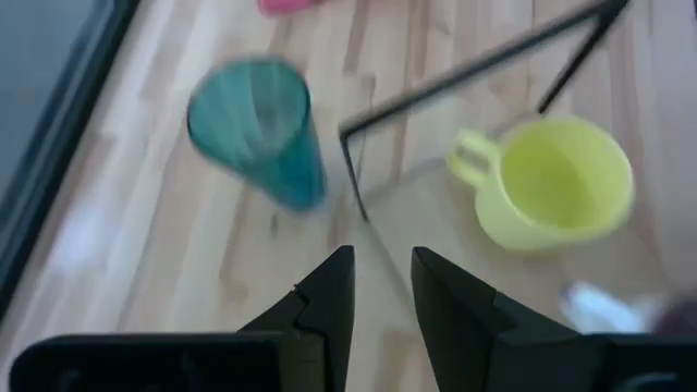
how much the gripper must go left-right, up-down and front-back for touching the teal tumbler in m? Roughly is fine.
0.08 m left, 0.02 m up and 0.21 m forward in the gripper frame.
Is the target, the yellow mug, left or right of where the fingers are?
Right, I think.
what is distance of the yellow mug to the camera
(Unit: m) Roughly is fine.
0.30 m.
